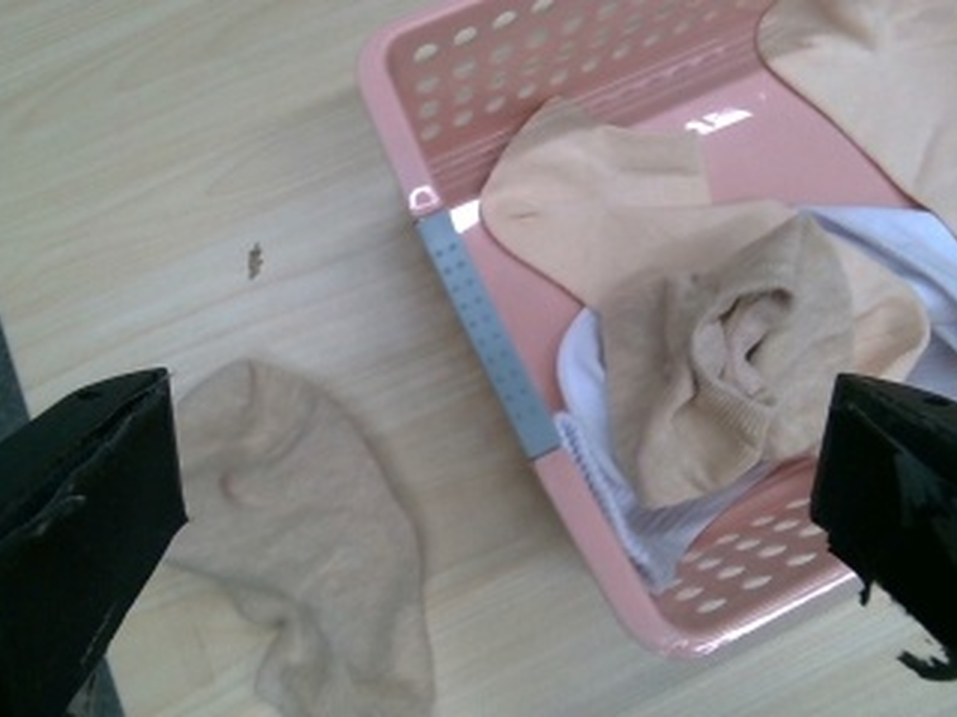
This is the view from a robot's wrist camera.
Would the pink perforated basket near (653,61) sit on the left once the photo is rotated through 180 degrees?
yes
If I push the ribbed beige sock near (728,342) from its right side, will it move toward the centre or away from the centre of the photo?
toward the centre
